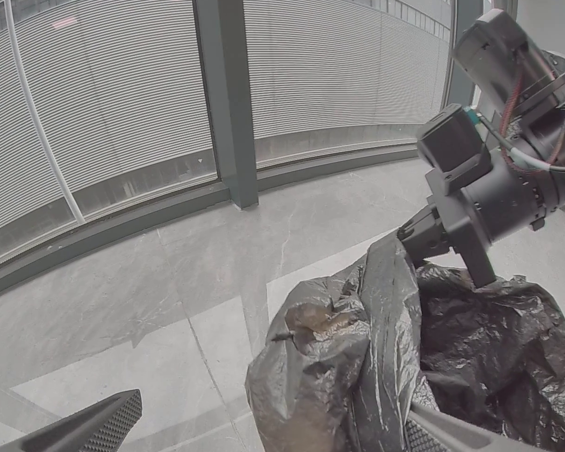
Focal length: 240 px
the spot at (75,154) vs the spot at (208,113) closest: spot at (75,154)
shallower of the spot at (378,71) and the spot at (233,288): spot at (233,288)
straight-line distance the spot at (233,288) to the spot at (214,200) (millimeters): 391
